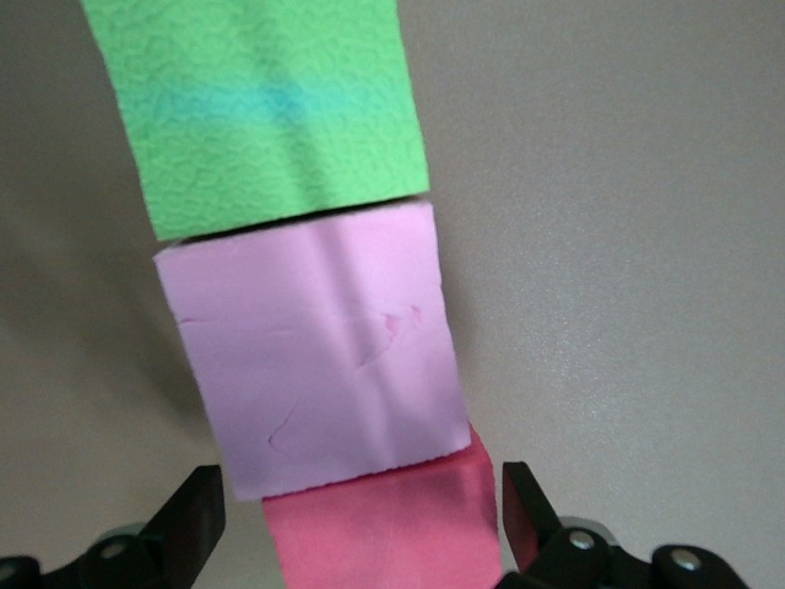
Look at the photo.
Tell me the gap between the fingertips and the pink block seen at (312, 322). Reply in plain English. 7.9 cm from the fingertips.
